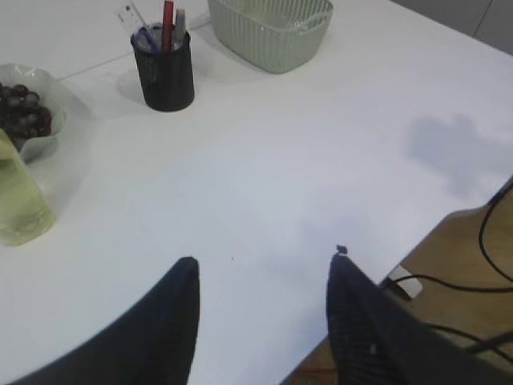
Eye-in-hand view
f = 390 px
Quick one: fingertip distance to the bottle?
1) 40 centimetres
2) 57 centimetres
Answer: 1
